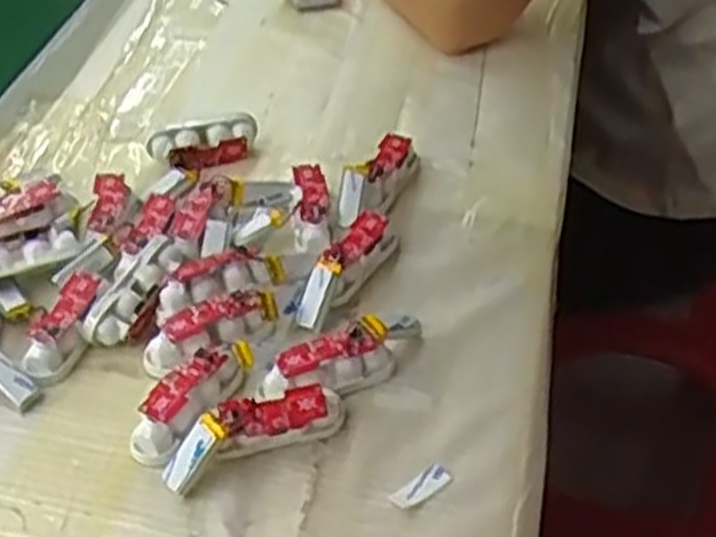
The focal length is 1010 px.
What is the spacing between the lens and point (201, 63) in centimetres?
64.7

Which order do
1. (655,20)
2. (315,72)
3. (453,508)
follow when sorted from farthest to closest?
1. (655,20)
2. (315,72)
3. (453,508)

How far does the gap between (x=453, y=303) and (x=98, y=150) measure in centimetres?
23.1

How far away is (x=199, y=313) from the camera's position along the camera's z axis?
1.488ft

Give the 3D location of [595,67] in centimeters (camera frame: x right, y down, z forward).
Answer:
(19.9, -16.9, 84.9)

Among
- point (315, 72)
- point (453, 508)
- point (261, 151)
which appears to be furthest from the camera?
point (315, 72)

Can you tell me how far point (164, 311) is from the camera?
45.8cm

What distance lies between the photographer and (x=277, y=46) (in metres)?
0.665

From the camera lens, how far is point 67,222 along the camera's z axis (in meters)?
0.508

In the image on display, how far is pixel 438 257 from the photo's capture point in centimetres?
51.0

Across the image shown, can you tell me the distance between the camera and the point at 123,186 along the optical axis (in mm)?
529

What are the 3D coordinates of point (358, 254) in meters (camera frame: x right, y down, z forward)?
(0.000, -0.007, 0.486)

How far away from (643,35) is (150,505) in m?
0.603

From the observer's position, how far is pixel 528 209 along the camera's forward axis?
0.535 m

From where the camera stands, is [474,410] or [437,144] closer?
[474,410]

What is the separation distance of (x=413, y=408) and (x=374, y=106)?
23.2 centimetres

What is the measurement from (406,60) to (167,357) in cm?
29.0

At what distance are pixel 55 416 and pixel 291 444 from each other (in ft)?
0.340

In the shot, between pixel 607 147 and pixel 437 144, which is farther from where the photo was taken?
pixel 607 147

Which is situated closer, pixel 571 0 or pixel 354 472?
pixel 354 472

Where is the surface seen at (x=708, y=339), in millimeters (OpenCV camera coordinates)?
(339, 69, 978)

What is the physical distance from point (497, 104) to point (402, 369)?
21.6cm

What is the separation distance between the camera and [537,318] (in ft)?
1.580
